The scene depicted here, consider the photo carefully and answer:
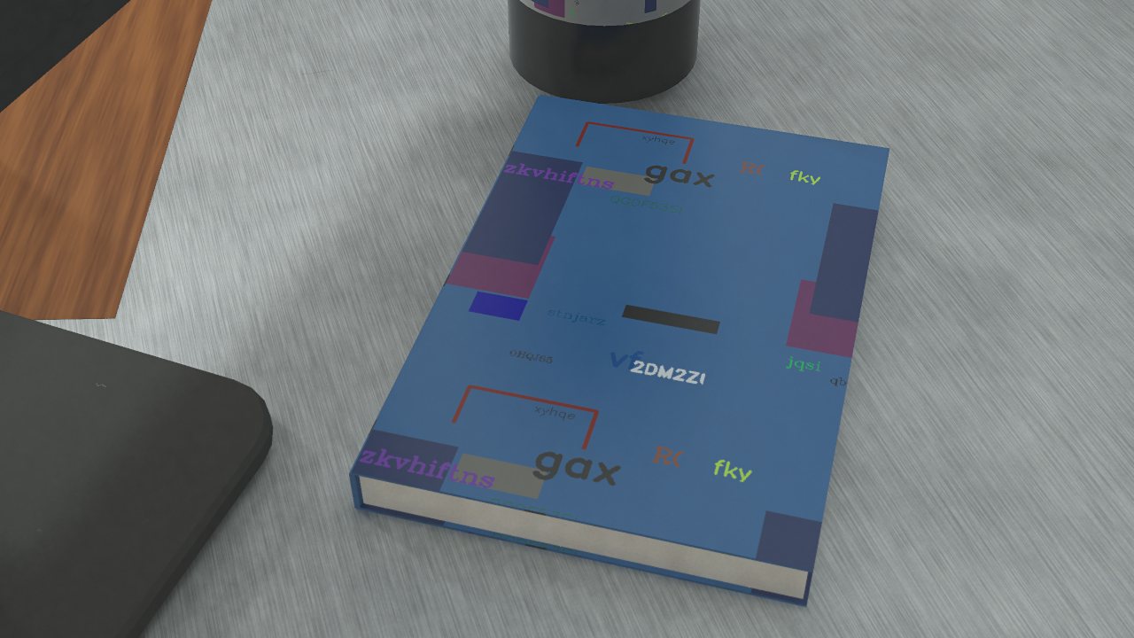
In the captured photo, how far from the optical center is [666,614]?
43.5 cm

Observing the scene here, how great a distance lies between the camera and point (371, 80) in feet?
2.119

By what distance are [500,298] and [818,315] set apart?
11.4 centimetres

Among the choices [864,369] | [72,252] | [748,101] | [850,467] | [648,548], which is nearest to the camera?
[648,548]

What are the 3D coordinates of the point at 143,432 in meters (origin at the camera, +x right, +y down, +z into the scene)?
(-0.143, 0.038, 0.477)

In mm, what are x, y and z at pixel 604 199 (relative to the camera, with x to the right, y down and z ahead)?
(15, -47, 553)

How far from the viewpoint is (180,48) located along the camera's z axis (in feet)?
2.183

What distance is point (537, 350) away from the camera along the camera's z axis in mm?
492

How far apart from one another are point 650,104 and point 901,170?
11.4cm

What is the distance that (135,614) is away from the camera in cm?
42.5

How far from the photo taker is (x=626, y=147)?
0.577 m

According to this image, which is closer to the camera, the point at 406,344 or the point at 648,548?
the point at 648,548

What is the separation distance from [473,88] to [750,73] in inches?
5.00

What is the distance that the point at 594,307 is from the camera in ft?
1.666

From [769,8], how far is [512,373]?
290 mm

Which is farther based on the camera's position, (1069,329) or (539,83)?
(539,83)

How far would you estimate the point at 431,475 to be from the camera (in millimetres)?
452
